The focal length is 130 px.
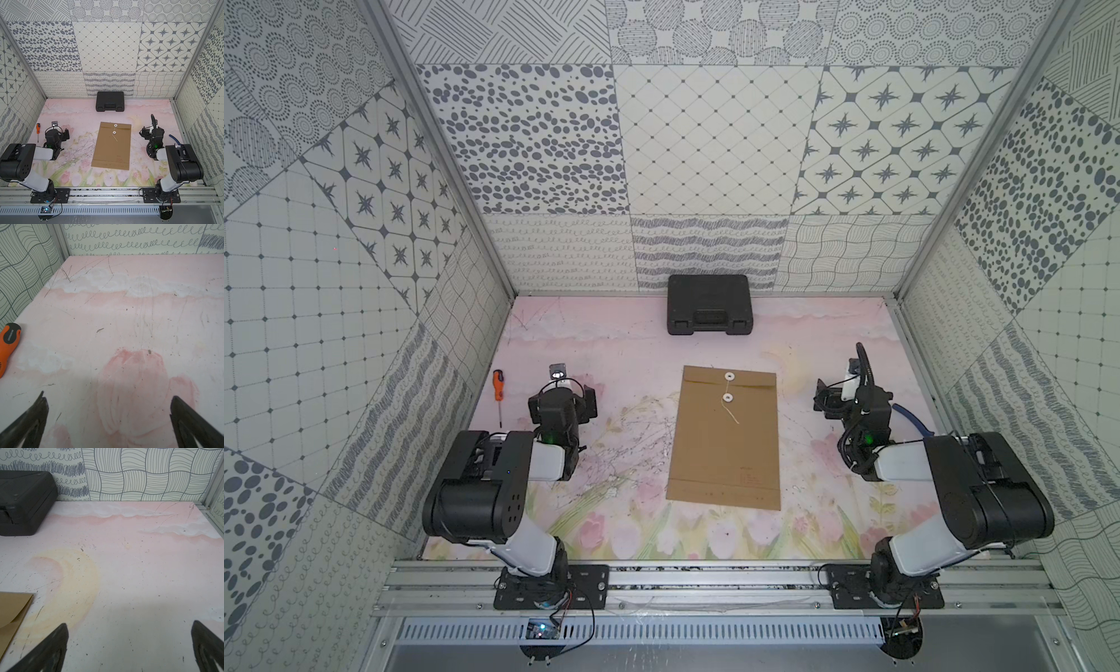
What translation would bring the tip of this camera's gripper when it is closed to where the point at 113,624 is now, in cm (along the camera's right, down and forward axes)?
(-1.0, 2.9, 7.1)

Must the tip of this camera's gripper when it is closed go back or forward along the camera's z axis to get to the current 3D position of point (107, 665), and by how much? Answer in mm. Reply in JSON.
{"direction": "forward", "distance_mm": 45}

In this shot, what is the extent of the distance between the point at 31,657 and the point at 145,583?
16.0 cm

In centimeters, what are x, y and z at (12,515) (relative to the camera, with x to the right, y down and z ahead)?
(-17.6, -7.4, 24.9)

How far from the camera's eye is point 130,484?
14.76 inches

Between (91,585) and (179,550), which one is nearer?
(91,585)

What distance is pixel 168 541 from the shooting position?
257mm

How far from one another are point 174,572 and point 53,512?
0.319m

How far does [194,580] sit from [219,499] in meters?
0.343

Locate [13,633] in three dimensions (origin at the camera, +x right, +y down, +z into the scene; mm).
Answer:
(-117, 83, 170)

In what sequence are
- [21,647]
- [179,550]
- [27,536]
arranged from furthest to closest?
1. [27,536]
2. [179,550]
3. [21,647]

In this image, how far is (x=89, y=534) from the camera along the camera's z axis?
286 millimetres

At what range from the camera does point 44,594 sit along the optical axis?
201 millimetres

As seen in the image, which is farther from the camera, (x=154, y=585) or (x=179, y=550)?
(x=179, y=550)

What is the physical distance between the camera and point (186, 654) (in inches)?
5.39

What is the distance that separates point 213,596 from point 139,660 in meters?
0.140

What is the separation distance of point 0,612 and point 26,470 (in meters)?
0.351

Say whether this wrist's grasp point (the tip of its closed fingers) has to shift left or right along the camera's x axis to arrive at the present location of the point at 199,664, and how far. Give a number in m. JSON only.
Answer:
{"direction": "right", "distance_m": 0.046}

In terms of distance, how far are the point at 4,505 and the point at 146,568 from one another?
26.9 centimetres

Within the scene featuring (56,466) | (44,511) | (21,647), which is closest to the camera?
(21,647)

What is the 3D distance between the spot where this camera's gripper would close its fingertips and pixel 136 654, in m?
0.073

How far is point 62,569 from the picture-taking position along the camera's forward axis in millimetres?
229

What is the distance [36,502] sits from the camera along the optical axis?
28.7cm

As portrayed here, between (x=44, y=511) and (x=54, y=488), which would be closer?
(x=44, y=511)

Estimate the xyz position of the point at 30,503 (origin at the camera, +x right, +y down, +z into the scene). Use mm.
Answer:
(-158, -103, 268)

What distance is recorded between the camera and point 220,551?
231 mm

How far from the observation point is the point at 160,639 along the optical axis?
149 millimetres
